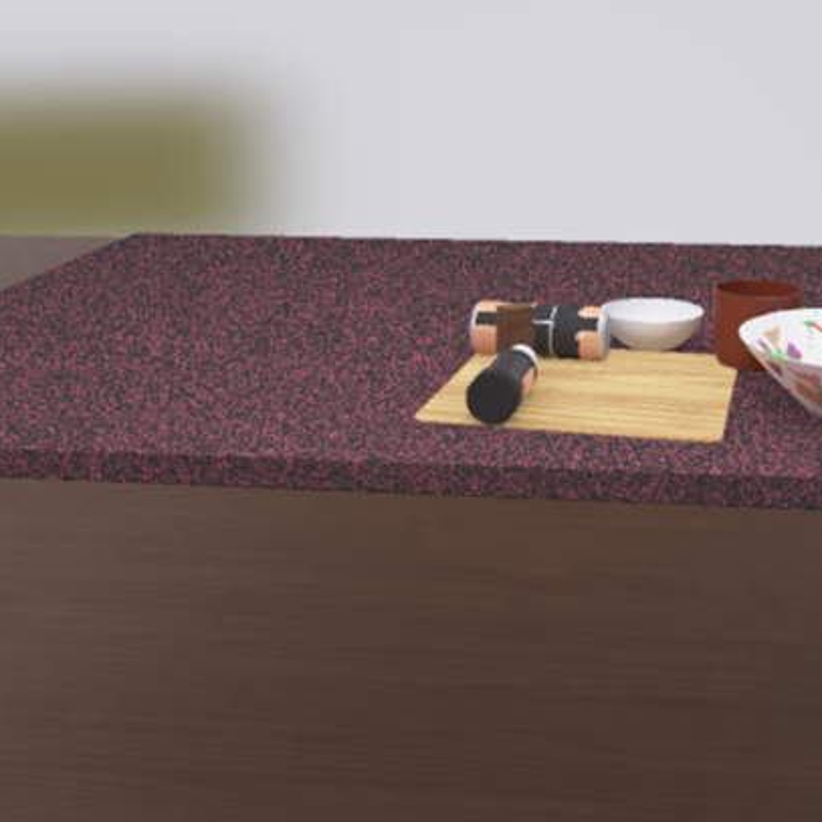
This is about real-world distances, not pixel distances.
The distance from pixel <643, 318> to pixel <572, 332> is 14.8 cm.
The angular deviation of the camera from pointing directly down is 72 deg.
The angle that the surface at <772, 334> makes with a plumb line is 40 deg.
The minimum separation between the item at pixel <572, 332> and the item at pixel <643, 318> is 0.8 cm.
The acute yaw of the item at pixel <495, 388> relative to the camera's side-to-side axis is 73 deg.
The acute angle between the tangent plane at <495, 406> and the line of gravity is 0 deg.
